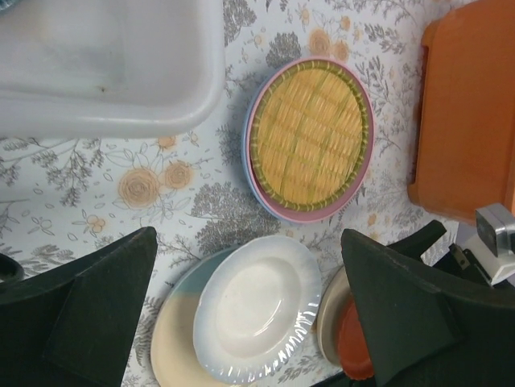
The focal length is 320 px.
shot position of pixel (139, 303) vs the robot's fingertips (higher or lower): lower
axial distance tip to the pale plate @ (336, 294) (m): 0.120
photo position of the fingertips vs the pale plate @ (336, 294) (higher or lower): higher
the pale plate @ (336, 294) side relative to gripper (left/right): right
